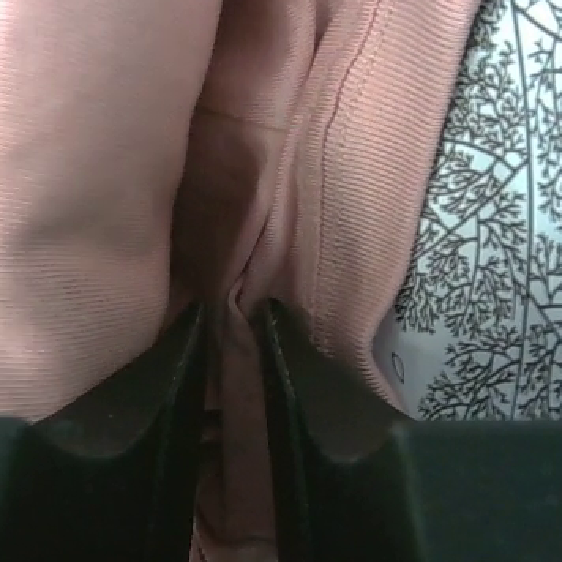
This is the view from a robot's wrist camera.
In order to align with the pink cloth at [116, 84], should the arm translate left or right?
Left

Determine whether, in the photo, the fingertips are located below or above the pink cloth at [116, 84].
Below

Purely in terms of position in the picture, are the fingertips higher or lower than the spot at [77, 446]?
Higher

